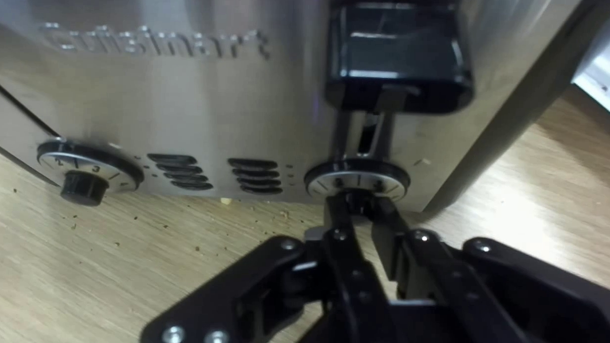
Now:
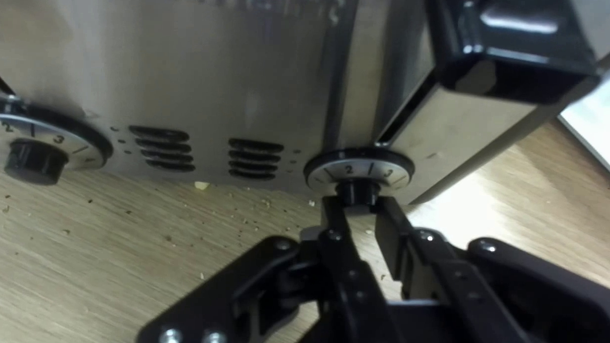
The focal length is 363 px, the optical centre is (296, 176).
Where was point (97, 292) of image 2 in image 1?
[139, 295]
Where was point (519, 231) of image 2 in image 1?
[562, 236]
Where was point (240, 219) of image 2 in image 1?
[260, 230]
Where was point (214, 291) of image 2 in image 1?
on the gripper
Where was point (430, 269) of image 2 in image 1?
on the gripper
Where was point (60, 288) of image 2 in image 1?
[111, 291]
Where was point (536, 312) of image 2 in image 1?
on the gripper
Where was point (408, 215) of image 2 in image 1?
[428, 222]
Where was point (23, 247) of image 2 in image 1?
[85, 257]
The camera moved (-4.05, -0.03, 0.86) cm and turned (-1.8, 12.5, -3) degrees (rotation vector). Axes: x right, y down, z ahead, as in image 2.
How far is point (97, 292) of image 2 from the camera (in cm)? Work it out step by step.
In image 1: (139, 295)
Lens distortion: small
With the camera's turn undone = (139, 295) rotated by (1.8, -12.5, 3) degrees = (29, 286)
Shift in x = 29 − 97 = -68 px
Pixels from centre = 29 − 296 = -267 px
Depth = (focal length × move right − pixels from centre × move ahead) ÷ shift = (363 × (-4.05) − (-267) × 0.86) ÷ (-68) = (-1470.15 − (-229.62)) ÷ (-68) = -1240.53 ÷ (-68) = 18.2 cm
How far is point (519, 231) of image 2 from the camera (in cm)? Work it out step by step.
In image 1: (562, 236)
Lens distortion: small
With the camera's turn undone = (562, 236) rotated by (1.8, -12.5, 3) degrees = (452, 228)
Shift in x = 452 − 519 = -67 px
Pixels from centre = 452 − 296 = 156 px
Depth = (focal length × move right − pixels from centre × move ahead) ÷ shift = (363 × (-4.05) − 156 × 0.86) ÷ (-67) = (-1470.15 − 134.16) ÷ (-67) = -1604.31 ÷ (-67) = 23.9 cm
